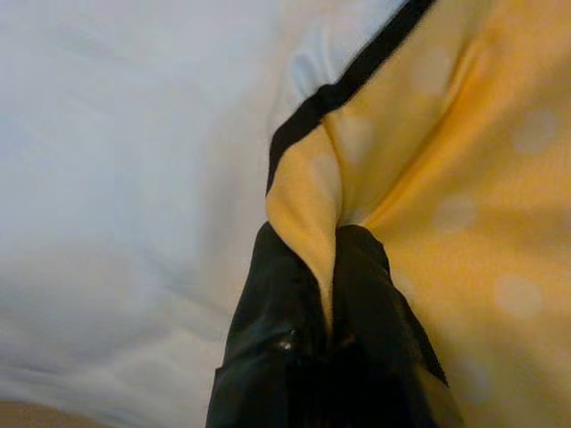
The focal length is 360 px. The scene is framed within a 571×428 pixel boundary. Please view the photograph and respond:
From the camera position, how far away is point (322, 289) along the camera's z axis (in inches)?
2.49

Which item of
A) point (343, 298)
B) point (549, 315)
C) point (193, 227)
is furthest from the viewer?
point (193, 227)

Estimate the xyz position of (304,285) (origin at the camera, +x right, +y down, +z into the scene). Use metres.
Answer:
(0.003, 0.013, 0.061)

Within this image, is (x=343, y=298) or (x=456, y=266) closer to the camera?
(x=343, y=298)

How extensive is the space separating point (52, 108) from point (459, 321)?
0.17 metres

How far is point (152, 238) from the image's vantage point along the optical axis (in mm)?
135

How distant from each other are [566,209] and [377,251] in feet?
0.15

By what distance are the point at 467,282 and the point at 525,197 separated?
24 millimetres

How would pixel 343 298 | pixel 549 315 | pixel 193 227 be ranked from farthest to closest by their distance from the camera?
1. pixel 193 227
2. pixel 549 315
3. pixel 343 298

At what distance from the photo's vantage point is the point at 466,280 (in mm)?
87

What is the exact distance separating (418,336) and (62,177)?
5.68 inches

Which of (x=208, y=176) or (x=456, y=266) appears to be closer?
(x=456, y=266)

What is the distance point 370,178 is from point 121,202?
0.10 meters

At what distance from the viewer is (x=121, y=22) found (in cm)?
17.2

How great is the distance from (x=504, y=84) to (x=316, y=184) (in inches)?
1.92

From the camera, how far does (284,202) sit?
2.94 inches

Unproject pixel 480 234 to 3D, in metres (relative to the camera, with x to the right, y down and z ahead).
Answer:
(0.048, 0.006, 0.088)

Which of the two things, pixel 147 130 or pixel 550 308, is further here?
pixel 147 130

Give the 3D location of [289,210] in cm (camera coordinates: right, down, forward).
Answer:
(0.1, 0.0, 7.3)

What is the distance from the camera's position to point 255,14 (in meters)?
0.16

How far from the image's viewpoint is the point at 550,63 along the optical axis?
0.08m

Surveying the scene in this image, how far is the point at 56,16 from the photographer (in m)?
0.18

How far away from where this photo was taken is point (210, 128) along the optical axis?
0.14 meters
